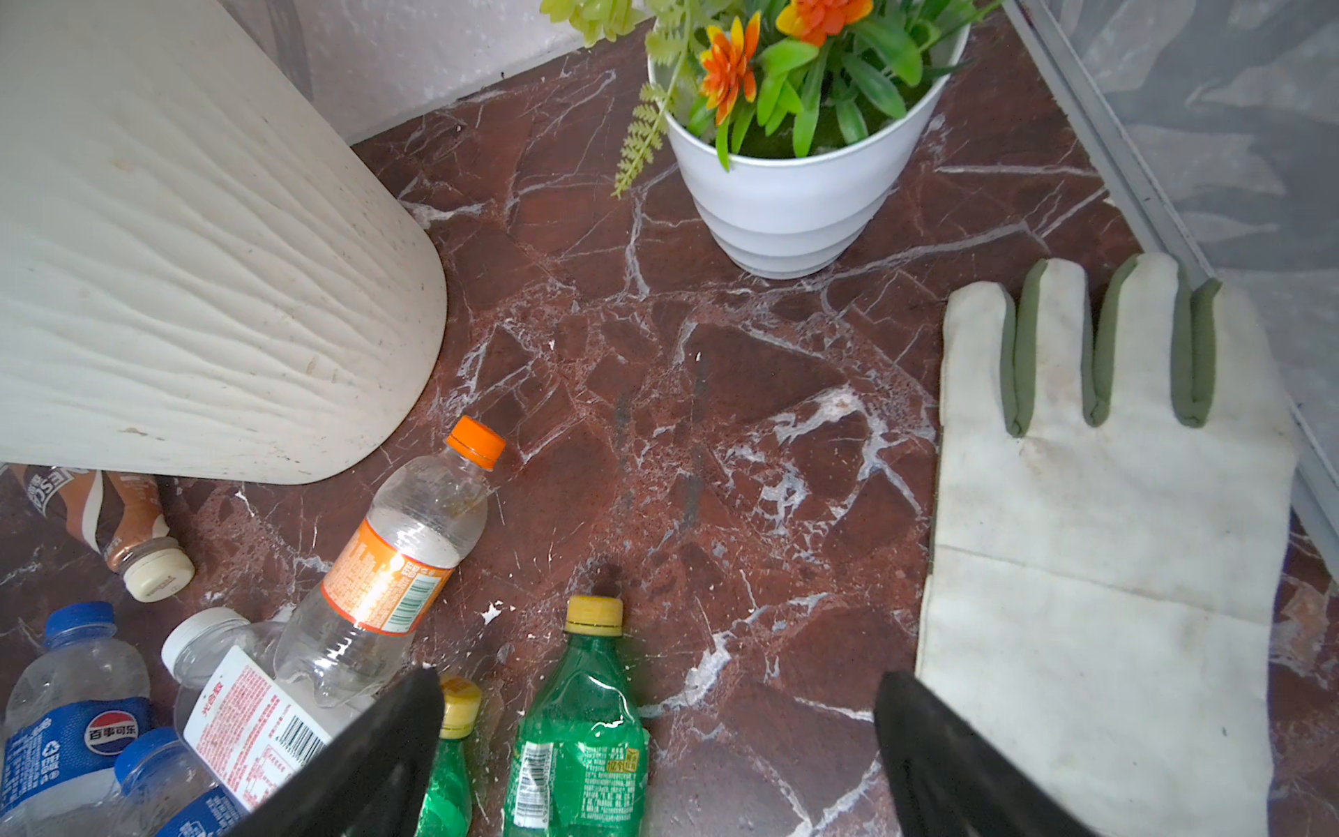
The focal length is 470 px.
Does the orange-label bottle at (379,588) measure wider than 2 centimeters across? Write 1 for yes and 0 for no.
1
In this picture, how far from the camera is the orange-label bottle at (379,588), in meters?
0.248
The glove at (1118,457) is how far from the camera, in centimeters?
22.0
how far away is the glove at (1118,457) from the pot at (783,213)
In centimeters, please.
19.0
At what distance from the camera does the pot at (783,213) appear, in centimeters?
21.3
